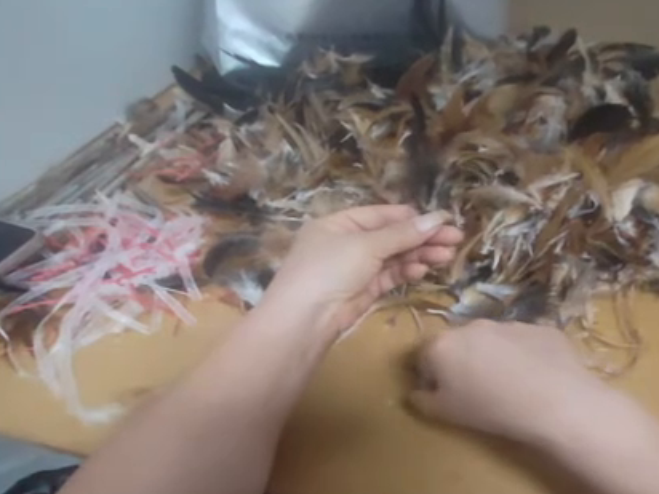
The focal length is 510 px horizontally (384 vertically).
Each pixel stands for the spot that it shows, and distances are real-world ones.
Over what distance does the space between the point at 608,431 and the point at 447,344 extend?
96mm

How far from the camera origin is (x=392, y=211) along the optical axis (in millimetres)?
323

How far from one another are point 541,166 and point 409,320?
169mm

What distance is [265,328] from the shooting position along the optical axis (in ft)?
0.88

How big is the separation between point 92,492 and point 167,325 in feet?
0.57

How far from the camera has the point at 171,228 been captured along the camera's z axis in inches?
17.17

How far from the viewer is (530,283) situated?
38.5 centimetres

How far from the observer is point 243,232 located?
0.42m

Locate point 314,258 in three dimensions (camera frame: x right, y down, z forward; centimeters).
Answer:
(-0.7, 0.9, 28.5)

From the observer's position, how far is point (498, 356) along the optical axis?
23.9cm

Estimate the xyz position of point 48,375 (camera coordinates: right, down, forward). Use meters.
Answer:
(-0.183, 0.111, 0.331)

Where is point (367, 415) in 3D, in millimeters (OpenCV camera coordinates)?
(24, 141, 303)

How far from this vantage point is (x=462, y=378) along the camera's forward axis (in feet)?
0.76

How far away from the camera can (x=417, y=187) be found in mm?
319

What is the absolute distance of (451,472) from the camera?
263mm
